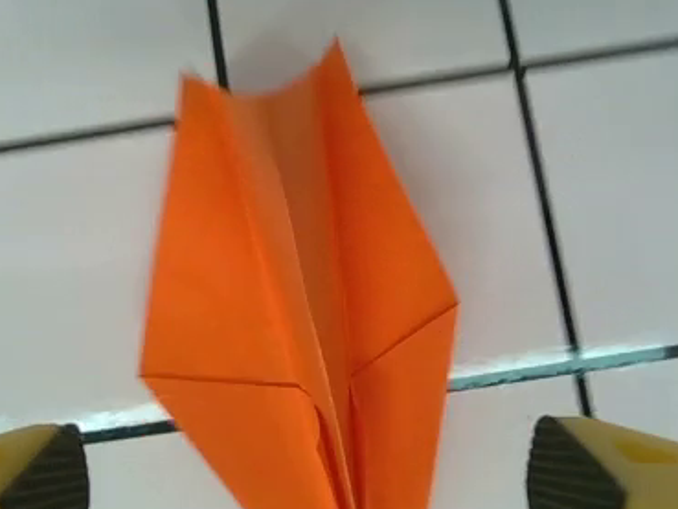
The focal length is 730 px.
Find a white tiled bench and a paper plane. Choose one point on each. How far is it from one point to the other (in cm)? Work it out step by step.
White tiled bench: pixel (660, 204), depth ≈ 23.8 cm
Paper plane: pixel (302, 296), depth ≈ 22.8 cm
Gap across the image ≈ 12.2 cm
Depth gap = 23.8 − 22.8 = 1.0 cm
Straight-line distance = √(gap across the image² + depth gap²) = √(12.2² + 1.0²) = 12.2 cm
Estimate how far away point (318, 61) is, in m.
0.250
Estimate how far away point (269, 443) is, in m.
0.221
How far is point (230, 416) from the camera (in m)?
0.223
